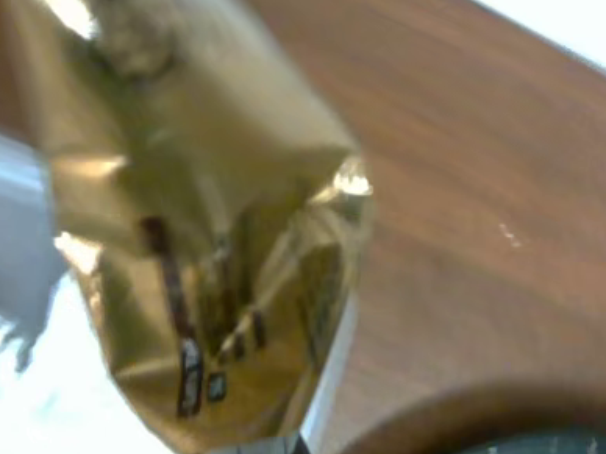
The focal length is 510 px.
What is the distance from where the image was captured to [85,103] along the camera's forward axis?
9.93 inches

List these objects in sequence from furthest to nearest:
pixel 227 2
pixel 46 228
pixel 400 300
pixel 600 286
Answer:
pixel 600 286 → pixel 400 300 → pixel 227 2 → pixel 46 228

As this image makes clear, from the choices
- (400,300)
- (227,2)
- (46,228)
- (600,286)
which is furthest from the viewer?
(600,286)

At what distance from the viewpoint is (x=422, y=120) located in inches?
12.51

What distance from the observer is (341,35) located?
0.306m

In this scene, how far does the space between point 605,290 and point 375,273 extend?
0.522 feet

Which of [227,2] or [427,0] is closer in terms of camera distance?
[227,2]

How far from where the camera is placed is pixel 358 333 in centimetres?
30.8

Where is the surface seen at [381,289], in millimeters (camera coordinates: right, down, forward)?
(47, 38, 312)

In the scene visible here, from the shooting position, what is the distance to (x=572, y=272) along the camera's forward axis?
34.1 cm

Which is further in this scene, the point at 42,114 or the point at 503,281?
the point at 503,281

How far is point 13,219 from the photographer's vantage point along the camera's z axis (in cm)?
25.6

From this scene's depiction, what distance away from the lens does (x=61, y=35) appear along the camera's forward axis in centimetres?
25.9

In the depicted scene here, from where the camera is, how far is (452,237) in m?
0.322

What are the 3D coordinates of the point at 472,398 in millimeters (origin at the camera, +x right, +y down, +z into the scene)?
(106, 109, 325)

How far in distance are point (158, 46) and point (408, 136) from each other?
0.154 meters

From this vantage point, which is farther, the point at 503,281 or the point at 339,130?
the point at 503,281

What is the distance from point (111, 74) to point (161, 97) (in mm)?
30

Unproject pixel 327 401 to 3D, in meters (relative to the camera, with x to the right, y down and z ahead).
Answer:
(0.014, 0.105, 0.304)

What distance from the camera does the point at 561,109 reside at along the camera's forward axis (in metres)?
0.339

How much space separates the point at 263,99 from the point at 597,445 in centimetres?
30.2

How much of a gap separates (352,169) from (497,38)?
0.411 feet
